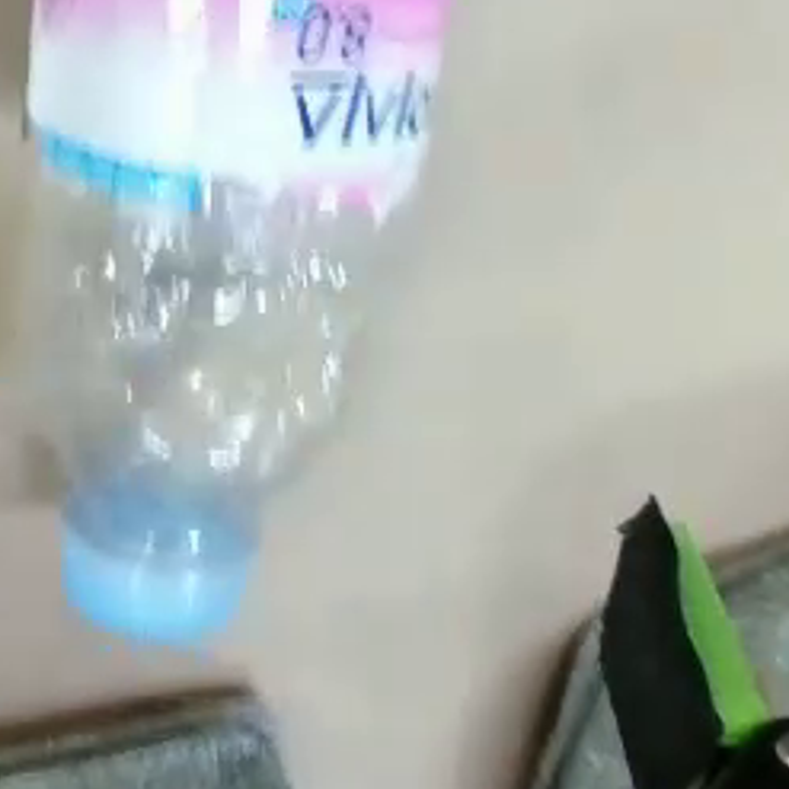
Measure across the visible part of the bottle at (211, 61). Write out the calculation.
True size ~ 5.5 cm
Endpoints: (29, 37), (431, 91)
Size in pixels = sqrt((431 - 29)**2 + (91 - 37)**2) = 406 px
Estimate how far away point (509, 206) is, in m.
0.229
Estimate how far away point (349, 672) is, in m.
0.262
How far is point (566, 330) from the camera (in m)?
0.246
